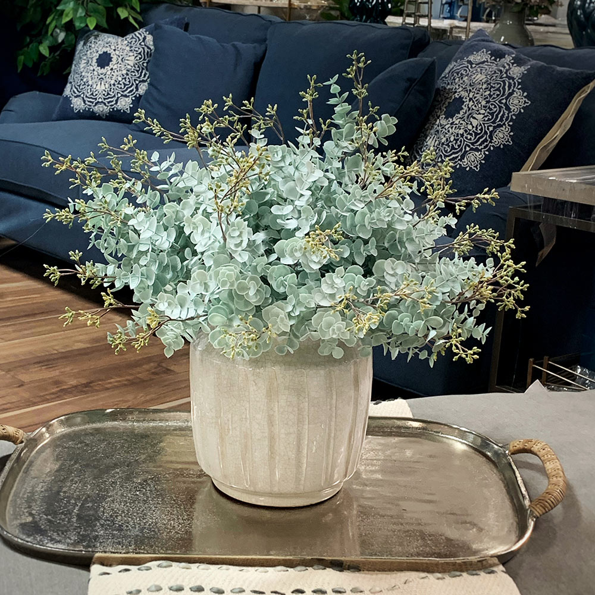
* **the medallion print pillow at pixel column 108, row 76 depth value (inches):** 180.5
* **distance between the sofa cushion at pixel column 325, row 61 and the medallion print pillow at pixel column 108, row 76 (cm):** 98.1
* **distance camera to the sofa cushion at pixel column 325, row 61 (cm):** 397.1
